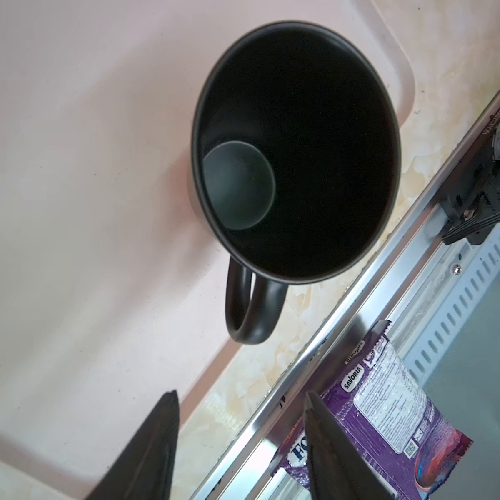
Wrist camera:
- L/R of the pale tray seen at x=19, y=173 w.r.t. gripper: left
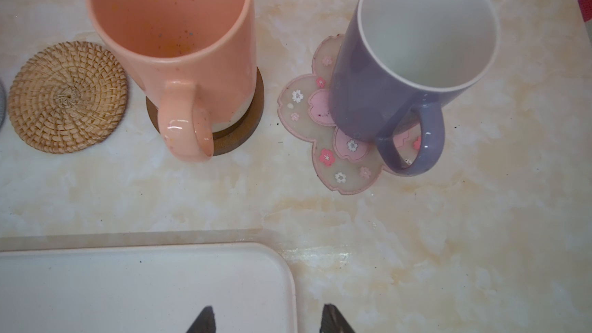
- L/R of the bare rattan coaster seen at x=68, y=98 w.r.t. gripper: left
